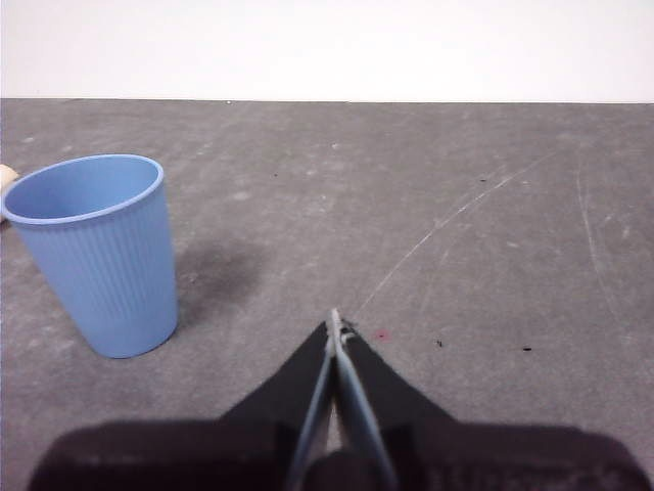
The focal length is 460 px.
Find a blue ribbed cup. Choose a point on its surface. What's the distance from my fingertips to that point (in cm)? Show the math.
Where the fingertips would meet: at (334, 332), depth ≈ 13.4 cm
Blue ribbed cup: at (89, 215), depth ≈ 22.8 cm
Ahead = object depth - fingertip depth = 22.8 - 13.4 = 9.4 cm
Right of the fingertips ≈ -12.1 cm
Down from the fingertips ≈ -4.0 cm
Total distance = √(ahead² + right² + down²) = √(9.4² + (-12.1)² + (-4.0)²) = 15.8 cm
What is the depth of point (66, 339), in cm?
30.3
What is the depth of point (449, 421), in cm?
7.8
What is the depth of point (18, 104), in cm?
76.4
